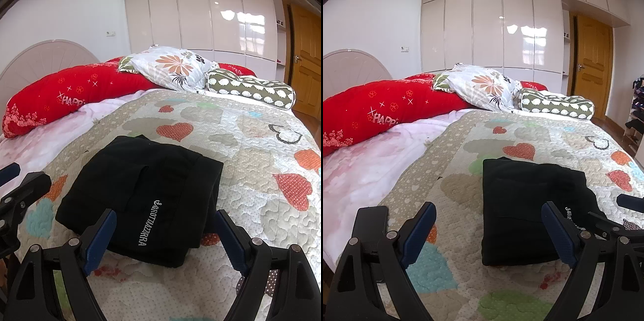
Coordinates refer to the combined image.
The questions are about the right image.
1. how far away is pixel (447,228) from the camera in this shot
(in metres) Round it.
Estimated at 0.22 metres.
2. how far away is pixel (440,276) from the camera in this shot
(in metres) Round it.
Estimated at 0.15 metres.
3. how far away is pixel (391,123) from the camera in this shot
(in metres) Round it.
Estimated at 0.57 metres.
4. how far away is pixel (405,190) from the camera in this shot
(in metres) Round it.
Estimated at 0.29 metres.
